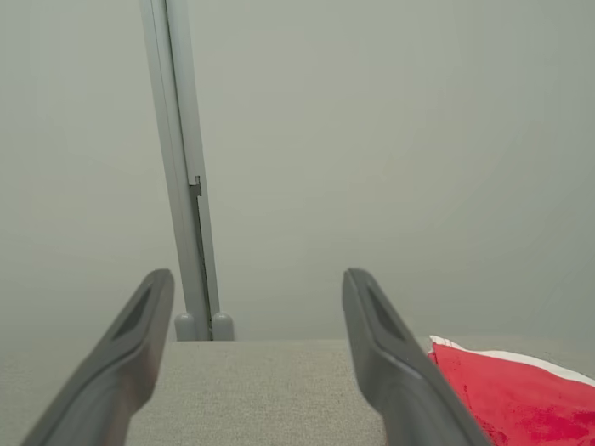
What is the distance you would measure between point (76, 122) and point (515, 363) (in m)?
0.693

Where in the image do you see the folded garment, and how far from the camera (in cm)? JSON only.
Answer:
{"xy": [551, 416], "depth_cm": 27.5}

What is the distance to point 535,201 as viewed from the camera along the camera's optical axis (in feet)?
2.338

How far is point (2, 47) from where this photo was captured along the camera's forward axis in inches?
25.06

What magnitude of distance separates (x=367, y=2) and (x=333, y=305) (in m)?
0.488

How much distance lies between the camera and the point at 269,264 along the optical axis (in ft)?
2.432

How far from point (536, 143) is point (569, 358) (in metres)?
0.379

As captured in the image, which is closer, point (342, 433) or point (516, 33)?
point (342, 433)

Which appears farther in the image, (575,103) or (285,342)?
(575,103)

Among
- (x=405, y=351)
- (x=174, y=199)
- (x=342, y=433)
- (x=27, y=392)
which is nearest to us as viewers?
(x=405, y=351)

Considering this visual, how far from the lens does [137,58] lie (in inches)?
25.68

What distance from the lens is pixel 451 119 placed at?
0.681m

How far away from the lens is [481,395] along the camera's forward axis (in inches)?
11.20

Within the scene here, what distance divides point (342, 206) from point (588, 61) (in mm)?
411

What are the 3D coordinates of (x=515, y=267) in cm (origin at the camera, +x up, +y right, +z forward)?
(-7.6, 36.5, 74.2)

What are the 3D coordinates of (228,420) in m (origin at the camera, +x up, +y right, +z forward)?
(-0.161, -0.056, 0.327)

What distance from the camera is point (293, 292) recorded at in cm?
75.5

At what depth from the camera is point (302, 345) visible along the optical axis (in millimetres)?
450
